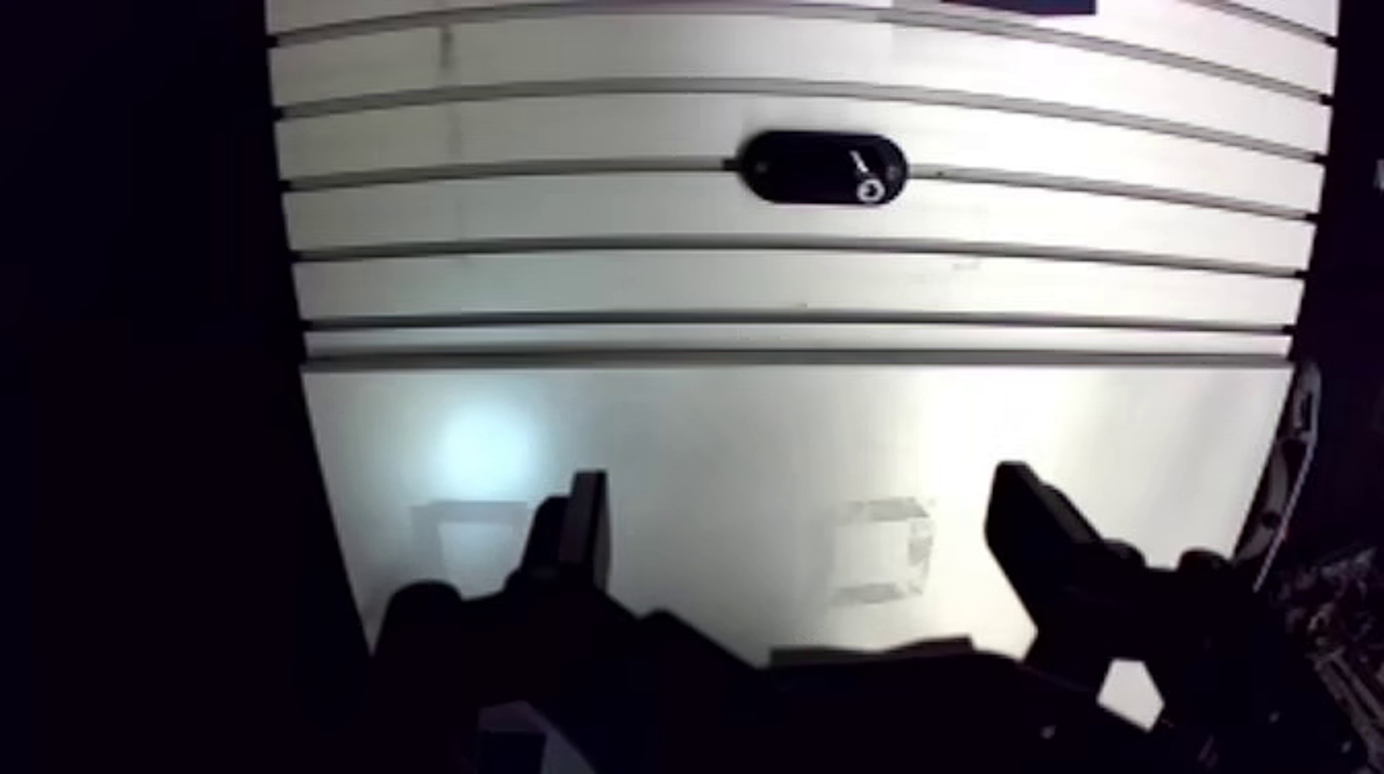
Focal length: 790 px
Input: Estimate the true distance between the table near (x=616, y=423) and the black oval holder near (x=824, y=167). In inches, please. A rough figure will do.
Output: 9
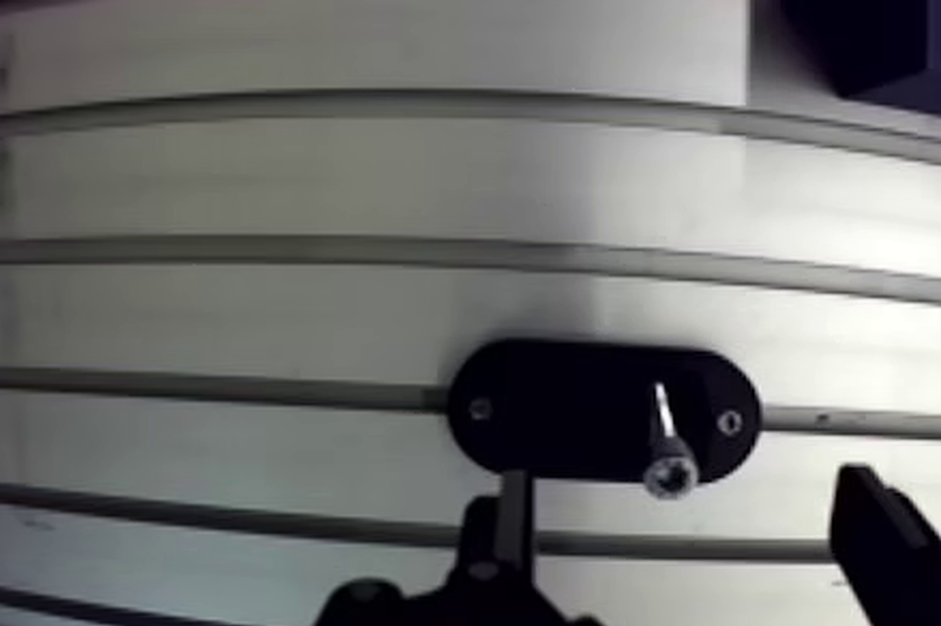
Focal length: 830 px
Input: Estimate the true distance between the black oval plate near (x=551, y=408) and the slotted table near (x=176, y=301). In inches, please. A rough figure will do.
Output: 5
